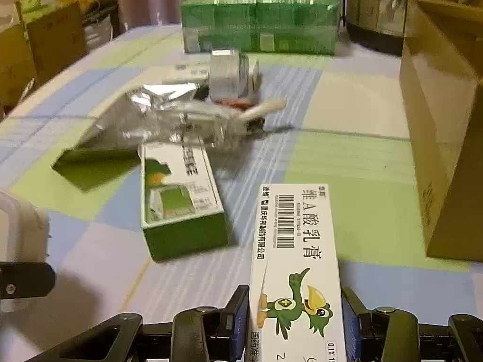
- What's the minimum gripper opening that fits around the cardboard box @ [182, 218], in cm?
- That'd be about 5.4 centimetres.
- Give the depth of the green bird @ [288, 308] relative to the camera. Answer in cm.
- Somewhere near 12.6 centimetres.
